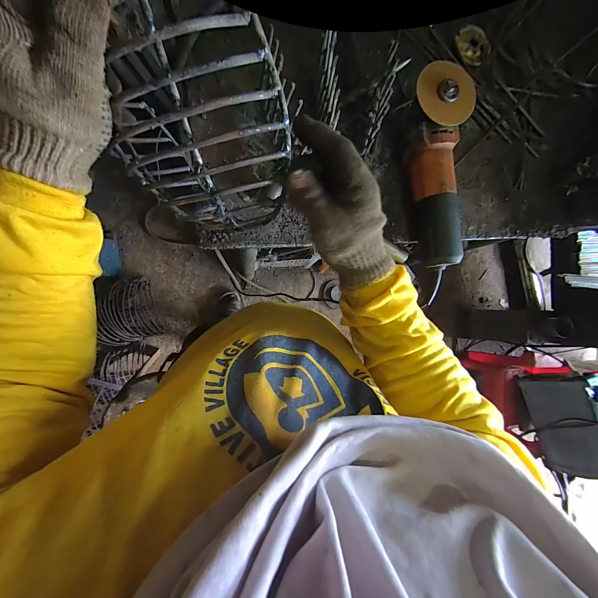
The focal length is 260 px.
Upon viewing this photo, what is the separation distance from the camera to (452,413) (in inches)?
10.40

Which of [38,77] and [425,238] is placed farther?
[425,238]

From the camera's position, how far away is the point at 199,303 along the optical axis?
1.240m

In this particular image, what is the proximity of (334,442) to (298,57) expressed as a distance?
535 mm

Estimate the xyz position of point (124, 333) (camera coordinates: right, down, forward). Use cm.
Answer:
(-71.2, 13.9, 107.8)

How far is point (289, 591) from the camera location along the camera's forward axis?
0.105 metres

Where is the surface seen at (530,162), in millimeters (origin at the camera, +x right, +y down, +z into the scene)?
(431, -253, 492)

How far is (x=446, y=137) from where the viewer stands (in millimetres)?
388

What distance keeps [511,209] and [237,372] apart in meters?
0.559

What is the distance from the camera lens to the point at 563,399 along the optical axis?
103.7 cm

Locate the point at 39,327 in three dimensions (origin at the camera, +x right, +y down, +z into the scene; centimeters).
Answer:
(-20.9, 2.3, 21.3)

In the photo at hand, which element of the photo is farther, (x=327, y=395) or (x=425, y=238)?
(x=425, y=238)

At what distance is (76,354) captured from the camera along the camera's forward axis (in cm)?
23.9

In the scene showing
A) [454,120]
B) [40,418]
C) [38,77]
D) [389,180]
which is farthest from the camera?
[389,180]

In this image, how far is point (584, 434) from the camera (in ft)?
3.273

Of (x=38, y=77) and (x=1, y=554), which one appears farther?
(x=38, y=77)

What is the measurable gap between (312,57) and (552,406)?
1.452m

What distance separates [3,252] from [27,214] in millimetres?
33

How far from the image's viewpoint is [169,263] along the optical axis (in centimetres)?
122.6

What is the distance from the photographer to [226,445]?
0.527 feet

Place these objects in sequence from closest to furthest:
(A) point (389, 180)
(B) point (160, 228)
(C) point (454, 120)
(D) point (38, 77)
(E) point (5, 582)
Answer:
(E) point (5, 582) → (D) point (38, 77) → (C) point (454, 120) → (A) point (389, 180) → (B) point (160, 228)

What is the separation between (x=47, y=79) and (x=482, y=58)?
2.102 feet

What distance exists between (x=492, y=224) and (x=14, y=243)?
625 millimetres
